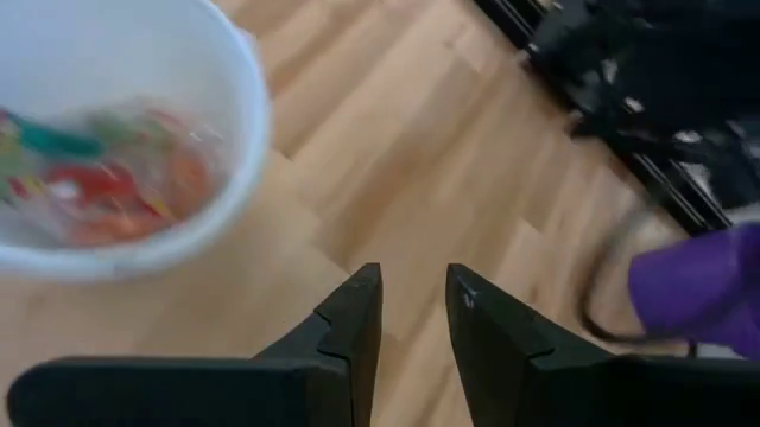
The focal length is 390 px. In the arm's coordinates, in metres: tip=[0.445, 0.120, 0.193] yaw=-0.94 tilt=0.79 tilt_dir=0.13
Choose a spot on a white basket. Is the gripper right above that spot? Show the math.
White basket: pixel (119, 131)
Spot straight below the gripper: (277, 320)
Gap right in the image ≈ -0.112 m
Gap up in the image ≈ 0.101 m
Image right, in the arm's axes = (cos(yaw), sin(yaw)) = (cos(-0.94), sin(-0.94)) = (0.590, -0.808)
Image up, in the arm's axes = (-sin(yaw), cos(yaw)) = (0.808, 0.590)
Move = gap right · image right + gap up · image up = -0.112 · (0.590, -0.808) + 0.101 · (0.808, 0.590) = (0.016, 0.150) m
Target = tip + move = (0.445, 0.120) + (0.016, 0.150) = (0.461, 0.270) m
Length of the move = √(0.016² + 0.150²) = 0.151 m
Lined up (within 0.02 m)? 0.151 ≥ 0.02, so no
